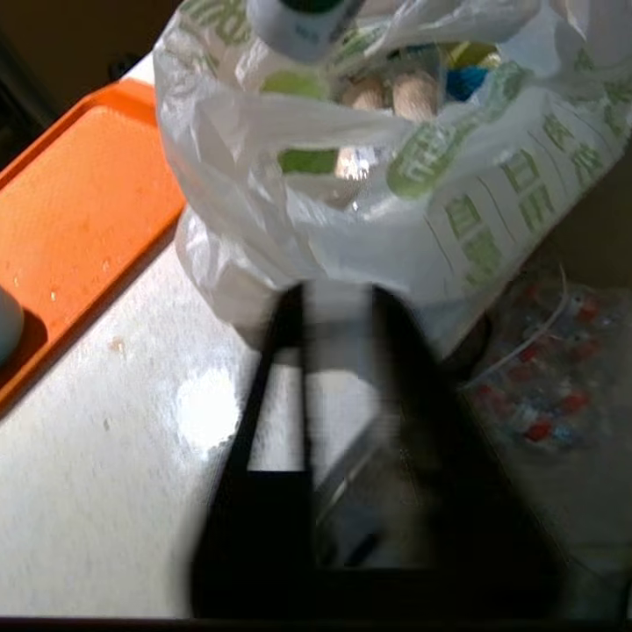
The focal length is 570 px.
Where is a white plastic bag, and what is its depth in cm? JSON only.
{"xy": [457, 207], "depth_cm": 36.2}
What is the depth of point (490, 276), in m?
0.38
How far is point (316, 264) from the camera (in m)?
0.37
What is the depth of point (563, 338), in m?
1.30
